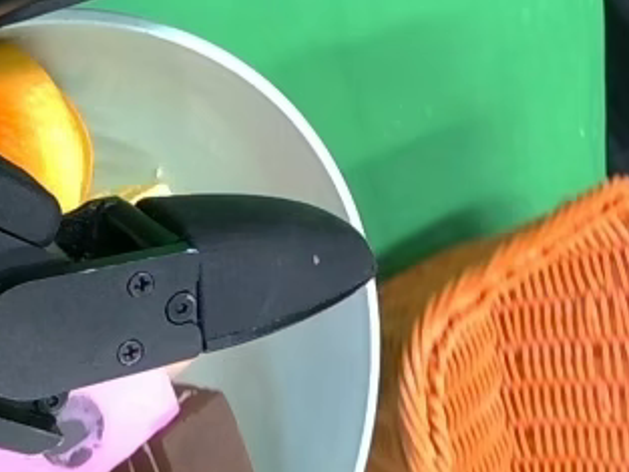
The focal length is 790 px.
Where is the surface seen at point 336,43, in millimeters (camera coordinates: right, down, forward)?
(10, -87, 354)

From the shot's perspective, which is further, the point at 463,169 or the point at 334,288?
the point at 463,169

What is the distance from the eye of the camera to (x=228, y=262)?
123 millimetres

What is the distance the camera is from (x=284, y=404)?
24.5 centimetres

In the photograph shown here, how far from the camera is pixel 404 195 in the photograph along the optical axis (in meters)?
0.398

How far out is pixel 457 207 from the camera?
0.427m

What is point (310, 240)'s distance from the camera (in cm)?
13.5

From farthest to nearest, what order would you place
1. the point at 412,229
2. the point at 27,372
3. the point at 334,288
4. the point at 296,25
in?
the point at 412,229 → the point at 296,25 → the point at 334,288 → the point at 27,372

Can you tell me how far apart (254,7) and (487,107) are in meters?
0.169

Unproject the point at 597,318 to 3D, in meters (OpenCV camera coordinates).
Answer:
(0.145, 0.042, 0.434)

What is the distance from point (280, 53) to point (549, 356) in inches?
9.20

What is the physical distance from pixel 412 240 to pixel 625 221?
10.5 centimetres

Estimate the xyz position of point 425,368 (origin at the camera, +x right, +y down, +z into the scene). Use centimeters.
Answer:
(3.9, 4.8, 29.7)

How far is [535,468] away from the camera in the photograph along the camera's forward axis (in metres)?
0.478

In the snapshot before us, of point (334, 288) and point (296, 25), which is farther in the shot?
point (296, 25)

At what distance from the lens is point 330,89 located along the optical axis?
0.354 meters

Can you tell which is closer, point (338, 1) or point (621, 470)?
point (338, 1)

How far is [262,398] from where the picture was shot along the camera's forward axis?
0.245 m

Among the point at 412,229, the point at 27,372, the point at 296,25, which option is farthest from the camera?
the point at 412,229

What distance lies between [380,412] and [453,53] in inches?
7.73

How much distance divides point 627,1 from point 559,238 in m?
0.557

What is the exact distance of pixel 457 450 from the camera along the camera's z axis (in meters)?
0.441
